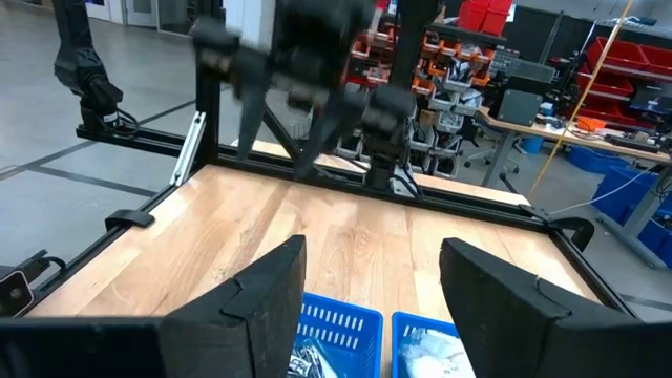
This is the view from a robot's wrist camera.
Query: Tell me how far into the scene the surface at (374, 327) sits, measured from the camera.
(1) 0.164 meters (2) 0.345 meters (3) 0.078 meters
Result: (2) 0.345 meters
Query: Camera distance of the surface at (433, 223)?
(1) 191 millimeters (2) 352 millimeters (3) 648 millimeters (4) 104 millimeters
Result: (3) 648 millimeters
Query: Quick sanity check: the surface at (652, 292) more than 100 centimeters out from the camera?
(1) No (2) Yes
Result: (2) Yes
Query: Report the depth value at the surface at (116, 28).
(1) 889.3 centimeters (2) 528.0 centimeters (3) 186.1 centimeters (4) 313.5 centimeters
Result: (2) 528.0 centimeters
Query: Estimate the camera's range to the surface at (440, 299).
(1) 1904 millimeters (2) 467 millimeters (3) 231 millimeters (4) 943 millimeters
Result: (2) 467 millimeters
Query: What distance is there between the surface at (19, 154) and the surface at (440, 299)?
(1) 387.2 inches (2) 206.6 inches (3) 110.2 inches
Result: (3) 110.2 inches
